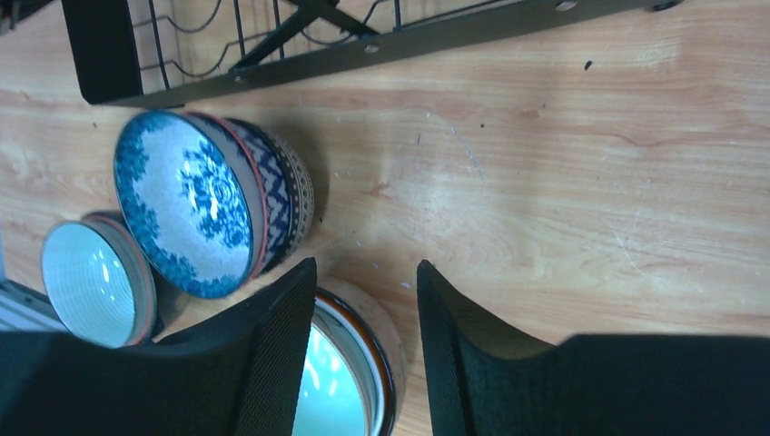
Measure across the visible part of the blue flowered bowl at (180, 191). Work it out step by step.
True span ≈ 11.8 cm
Opposite edges: (134, 118), (232, 291)
Span in pixels = √((232 - 134)² + (291 - 118)²) = 199 px
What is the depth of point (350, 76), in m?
0.278
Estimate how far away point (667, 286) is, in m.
0.213
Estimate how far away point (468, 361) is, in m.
0.061
